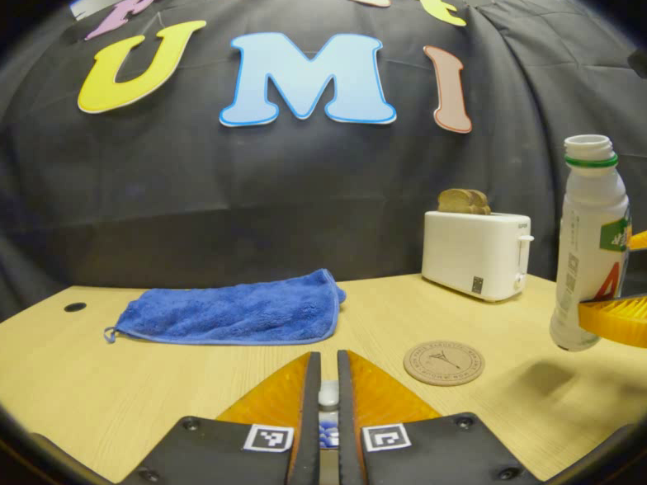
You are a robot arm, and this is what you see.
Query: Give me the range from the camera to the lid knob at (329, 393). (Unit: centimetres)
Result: 9.5 cm
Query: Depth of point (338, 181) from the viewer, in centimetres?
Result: 58.7 cm
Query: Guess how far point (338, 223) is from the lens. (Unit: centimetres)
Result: 60.7 cm
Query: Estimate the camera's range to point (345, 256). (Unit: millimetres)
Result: 628 mm
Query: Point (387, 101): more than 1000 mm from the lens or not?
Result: no
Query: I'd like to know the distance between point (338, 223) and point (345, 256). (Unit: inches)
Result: 3.6 in
